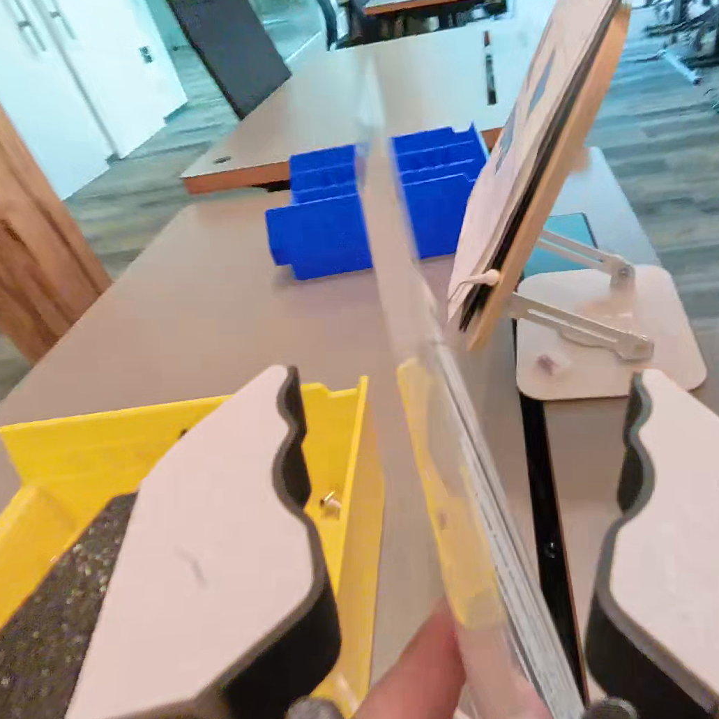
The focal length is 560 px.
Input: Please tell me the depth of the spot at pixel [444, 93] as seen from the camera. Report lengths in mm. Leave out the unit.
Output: 1279
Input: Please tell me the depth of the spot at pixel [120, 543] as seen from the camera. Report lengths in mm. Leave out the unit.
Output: 84
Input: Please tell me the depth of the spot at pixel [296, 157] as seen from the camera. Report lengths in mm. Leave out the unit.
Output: 903
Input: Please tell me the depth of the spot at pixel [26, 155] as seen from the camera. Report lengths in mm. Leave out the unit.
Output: 1290
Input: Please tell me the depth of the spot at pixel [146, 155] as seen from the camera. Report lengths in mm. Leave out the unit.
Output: 4885
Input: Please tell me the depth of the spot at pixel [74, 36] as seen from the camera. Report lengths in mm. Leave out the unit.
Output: 4657
